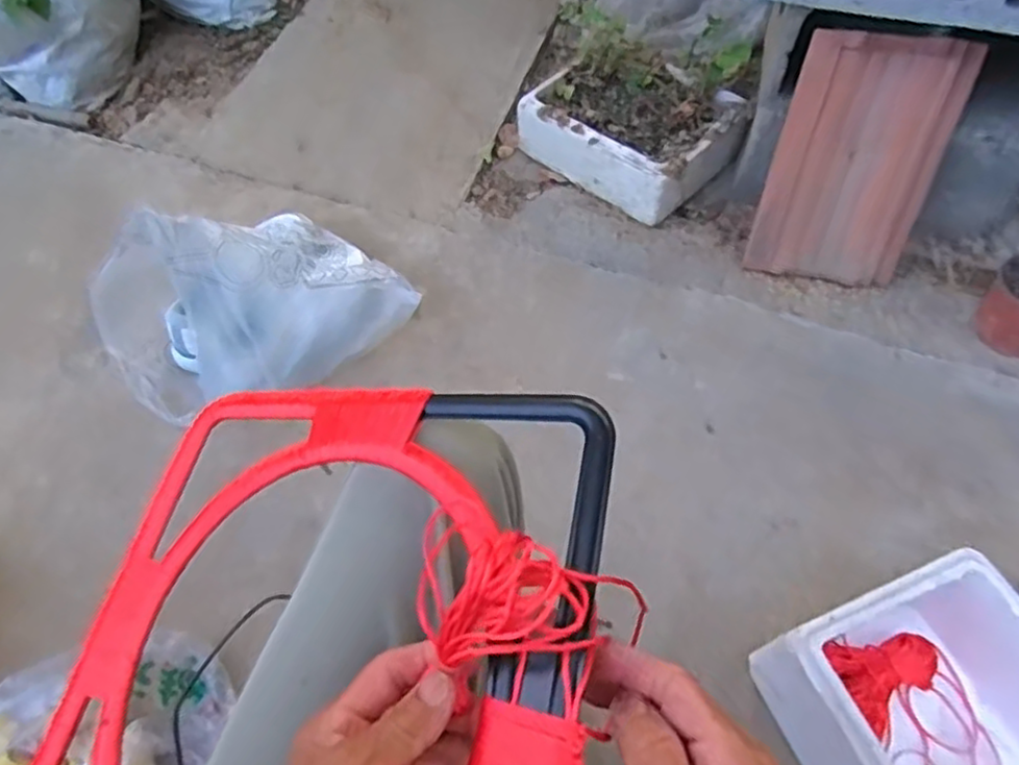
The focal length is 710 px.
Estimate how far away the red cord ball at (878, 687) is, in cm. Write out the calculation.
Edges: (826, 641), (888, 740)
Physical size: about 11.9 cm
Size in the image = sqrt((888 - 826)^2 + (740 - 641)^2) = 117 px
Depth = focal length * physical size / size in the image = 710 * 11.9 / 117 = 72.2 cm
